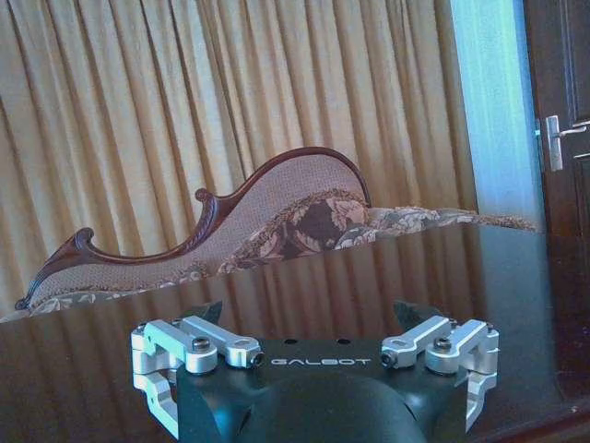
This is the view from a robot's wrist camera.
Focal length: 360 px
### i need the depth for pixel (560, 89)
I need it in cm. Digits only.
151.8

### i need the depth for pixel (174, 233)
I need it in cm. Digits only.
221.7

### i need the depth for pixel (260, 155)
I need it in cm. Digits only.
228.7

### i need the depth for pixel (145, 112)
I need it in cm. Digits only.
211.8

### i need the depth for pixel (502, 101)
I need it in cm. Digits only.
174.8

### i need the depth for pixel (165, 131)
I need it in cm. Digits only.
213.9

